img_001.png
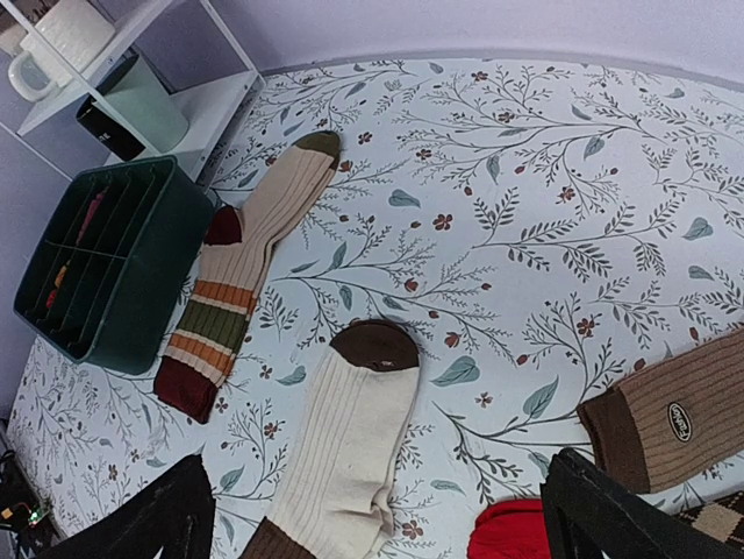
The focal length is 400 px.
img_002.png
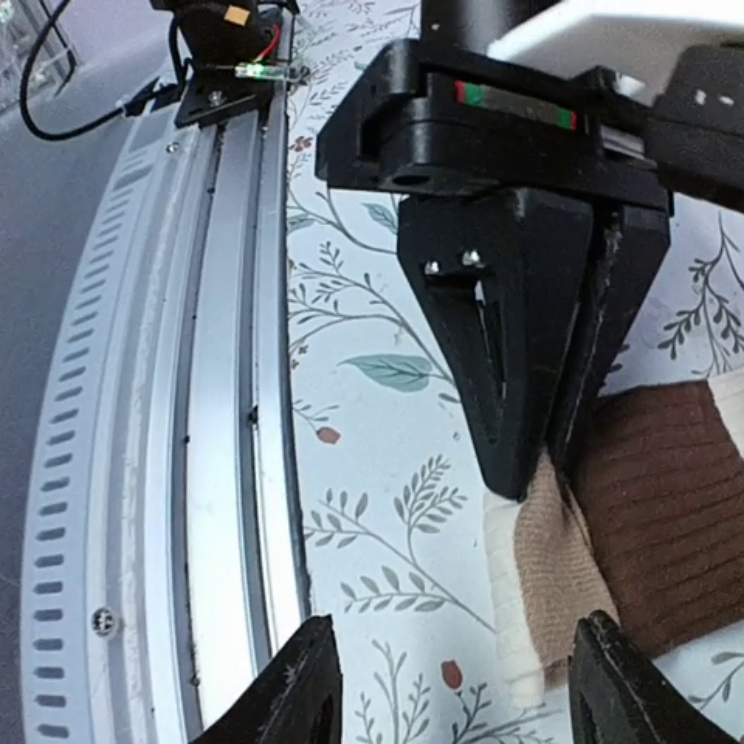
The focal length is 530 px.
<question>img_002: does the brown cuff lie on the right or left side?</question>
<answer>Right.</answer>
